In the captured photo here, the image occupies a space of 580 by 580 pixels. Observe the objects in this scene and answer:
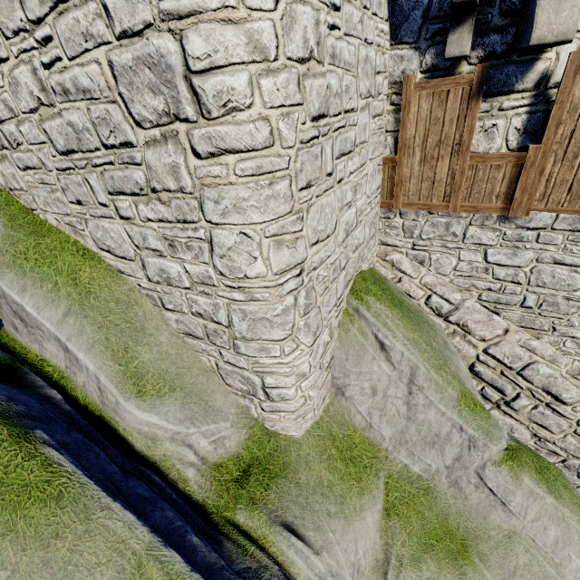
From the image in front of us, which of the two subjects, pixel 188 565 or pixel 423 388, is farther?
pixel 423 388

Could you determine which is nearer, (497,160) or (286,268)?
(286,268)

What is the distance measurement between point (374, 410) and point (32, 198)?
6.51 m

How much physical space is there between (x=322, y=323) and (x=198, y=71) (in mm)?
3181

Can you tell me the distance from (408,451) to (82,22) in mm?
6733

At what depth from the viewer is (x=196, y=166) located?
2572 millimetres

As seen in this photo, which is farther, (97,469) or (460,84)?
(460,84)

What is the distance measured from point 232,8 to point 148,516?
4.62 m

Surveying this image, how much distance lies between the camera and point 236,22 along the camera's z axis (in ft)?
6.63

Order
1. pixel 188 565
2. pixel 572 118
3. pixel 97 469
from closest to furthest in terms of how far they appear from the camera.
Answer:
pixel 188 565 < pixel 97 469 < pixel 572 118

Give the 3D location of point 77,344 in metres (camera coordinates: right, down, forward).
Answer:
(-2.92, 0.75, 3.99)

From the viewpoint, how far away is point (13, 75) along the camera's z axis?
3.12 meters

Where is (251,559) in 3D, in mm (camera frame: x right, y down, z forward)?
(-468, 3276, 3523)

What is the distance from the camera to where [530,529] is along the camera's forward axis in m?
4.64

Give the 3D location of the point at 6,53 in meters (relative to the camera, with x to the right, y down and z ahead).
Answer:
(-2.92, -2.43, 2.99)

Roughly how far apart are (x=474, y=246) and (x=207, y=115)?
17.7 ft

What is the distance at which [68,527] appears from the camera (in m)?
2.67

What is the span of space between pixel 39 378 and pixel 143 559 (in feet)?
9.34

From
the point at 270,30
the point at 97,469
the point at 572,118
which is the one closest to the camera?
the point at 270,30

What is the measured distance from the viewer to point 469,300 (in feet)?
20.1

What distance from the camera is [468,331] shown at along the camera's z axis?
6320 mm

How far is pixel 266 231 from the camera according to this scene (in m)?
2.84

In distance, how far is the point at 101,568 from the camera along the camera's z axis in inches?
104
